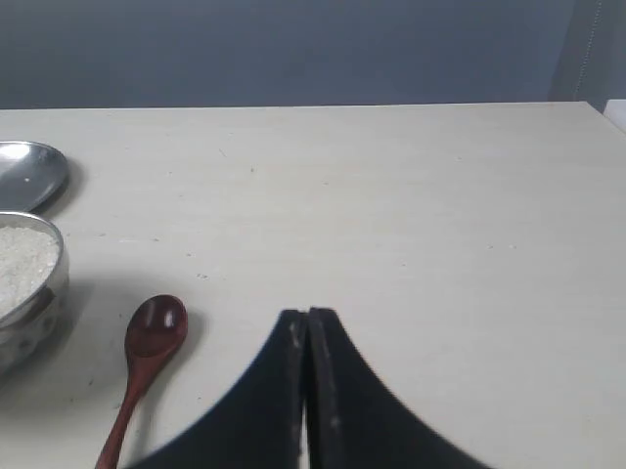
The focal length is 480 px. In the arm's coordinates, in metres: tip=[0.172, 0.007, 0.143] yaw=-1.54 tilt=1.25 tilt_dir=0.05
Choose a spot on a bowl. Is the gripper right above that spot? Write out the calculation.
Bowl: at (29, 322)
Going straight down, the gripper lands: below the picture
Gap right in the picture ≈ -0.169 m
Gap up in the picture ≈ 0.108 m
Picture right, in the arm's axes = (cos(yaw), sin(yaw)) = (cos(-1.54), sin(-1.54)) = (0.031, -1.000)
Picture up, in the arm's axes = (-sin(yaw), cos(yaw)) = (1.000, 0.031)
Move = gap right × picture right + gap up × picture up = -0.169 × (0.031, -1.000) + 0.108 × (1.000, 0.031) = (0.103, 0.172) m
Goal = tip + move = (0.172, 0.007) + (0.103, 0.172) = (0.275, 0.179) m
Distance to move = √(0.103² + 0.172²) = 0.200 m
Lined up (within 0.02 m)? 0.200 ≥ 0.02, so no
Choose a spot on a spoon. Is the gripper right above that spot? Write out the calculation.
Spoon: at (157, 327)
Going straight down, the gripper lands: below the picture
Gap right in the picture ≈ -0.108 m
Gap up in the picture ≈ 0.132 m
Picture right, in the arm's axes = (cos(yaw), sin(yaw)) = (cos(-1.54), sin(-1.54)) = (0.031, -1.000)
Picture up, in the arm's axes = (-sin(yaw), cos(yaw)) = (1.000, 0.031)
Move = gap right × picture right + gap up × picture up = -0.108 × (0.031, -1.000) + 0.132 × (1.000, 0.031) = (0.129, 0.112) m
Goal = tip + move = (0.172, 0.007) + (0.129, 0.112) = (0.301, 0.119) m
Distance to move = √(0.129² + 0.112²) = 0.171 m
Lined up (within 0.02 m)? 0.171 ≥ 0.02, so no
